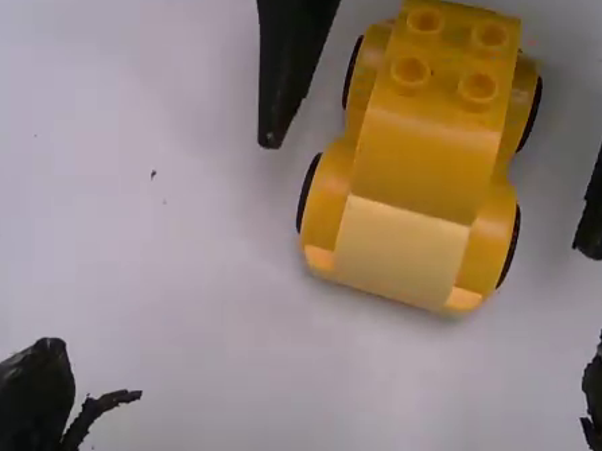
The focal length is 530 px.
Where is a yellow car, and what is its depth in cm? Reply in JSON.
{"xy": [410, 209], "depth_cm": 13.3}
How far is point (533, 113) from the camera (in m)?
0.168
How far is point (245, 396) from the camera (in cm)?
15.0
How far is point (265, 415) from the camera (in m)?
0.148
